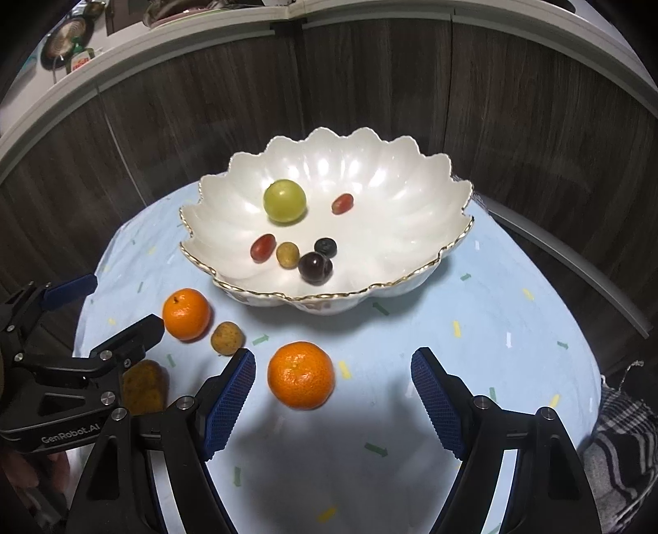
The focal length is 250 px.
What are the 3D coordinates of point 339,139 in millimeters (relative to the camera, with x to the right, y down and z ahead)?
(8, -198, 309)

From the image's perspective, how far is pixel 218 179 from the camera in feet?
0.86

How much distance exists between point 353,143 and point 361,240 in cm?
15.7

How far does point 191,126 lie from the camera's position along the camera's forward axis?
1.243ft

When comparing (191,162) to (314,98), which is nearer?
(191,162)

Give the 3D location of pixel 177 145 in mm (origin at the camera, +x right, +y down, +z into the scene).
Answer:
(-312, -275, 381)

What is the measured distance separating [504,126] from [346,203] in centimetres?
29.2

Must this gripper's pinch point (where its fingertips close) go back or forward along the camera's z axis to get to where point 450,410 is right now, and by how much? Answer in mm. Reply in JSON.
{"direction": "back", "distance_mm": 58}

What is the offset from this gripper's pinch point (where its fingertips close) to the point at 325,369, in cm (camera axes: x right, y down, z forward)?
(-0.6, 1.8, 2.4)

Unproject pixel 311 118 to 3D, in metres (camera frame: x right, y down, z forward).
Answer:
(-0.055, -0.419, 0.546)

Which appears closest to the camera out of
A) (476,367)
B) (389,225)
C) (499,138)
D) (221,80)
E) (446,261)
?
(476,367)

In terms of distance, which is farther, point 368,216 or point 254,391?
point 368,216

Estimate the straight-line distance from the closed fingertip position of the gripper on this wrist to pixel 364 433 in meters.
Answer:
0.07

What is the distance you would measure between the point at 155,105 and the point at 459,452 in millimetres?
583

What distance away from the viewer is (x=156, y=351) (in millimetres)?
192

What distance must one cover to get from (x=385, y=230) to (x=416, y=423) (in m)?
0.19

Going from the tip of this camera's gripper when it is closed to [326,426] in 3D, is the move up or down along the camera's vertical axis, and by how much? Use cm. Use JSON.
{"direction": "down", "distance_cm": 6.1}

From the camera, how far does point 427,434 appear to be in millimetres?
140

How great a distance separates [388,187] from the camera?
0.967ft

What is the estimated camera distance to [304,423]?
6.06 inches

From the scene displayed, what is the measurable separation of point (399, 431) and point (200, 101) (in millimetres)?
596

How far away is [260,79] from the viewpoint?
0.42 m

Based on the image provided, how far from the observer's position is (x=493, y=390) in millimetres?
150

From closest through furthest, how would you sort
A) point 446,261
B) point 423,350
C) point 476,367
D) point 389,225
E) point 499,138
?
point 423,350, point 476,367, point 446,261, point 389,225, point 499,138

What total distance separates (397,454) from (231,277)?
184 mm

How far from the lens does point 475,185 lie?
0.38m

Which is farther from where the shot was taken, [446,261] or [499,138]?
[499,138]
